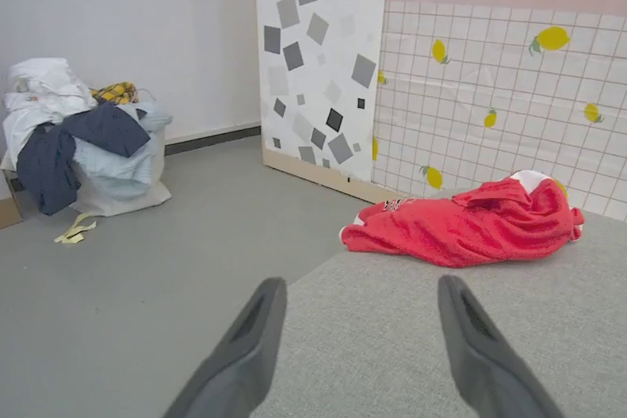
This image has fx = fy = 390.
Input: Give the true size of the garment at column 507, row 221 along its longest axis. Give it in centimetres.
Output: 21
